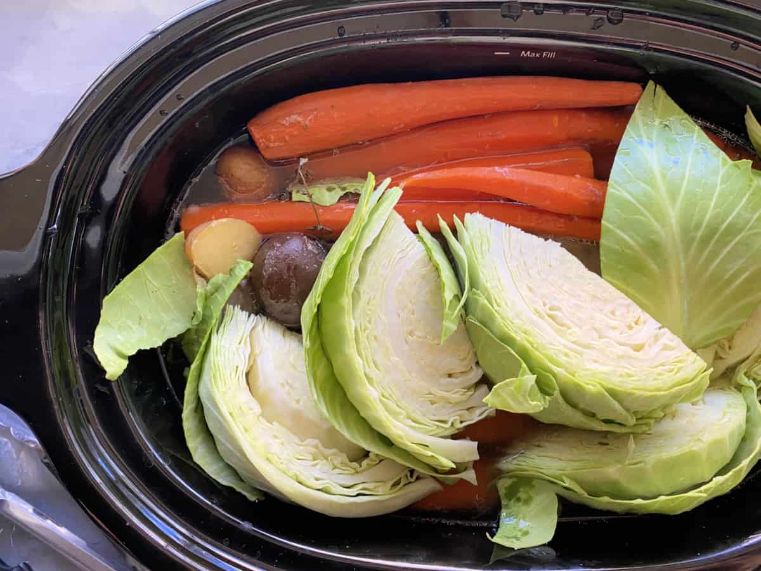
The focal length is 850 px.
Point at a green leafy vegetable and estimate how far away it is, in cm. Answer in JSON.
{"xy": [390, 346], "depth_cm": 33.1}
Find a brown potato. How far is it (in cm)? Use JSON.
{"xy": [286, 275], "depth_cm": 35.8}
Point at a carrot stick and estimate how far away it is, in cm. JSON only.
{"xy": [408, 210], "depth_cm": 38.9}
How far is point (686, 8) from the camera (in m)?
0.348
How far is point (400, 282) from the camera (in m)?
0.338
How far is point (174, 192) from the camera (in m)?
0.387
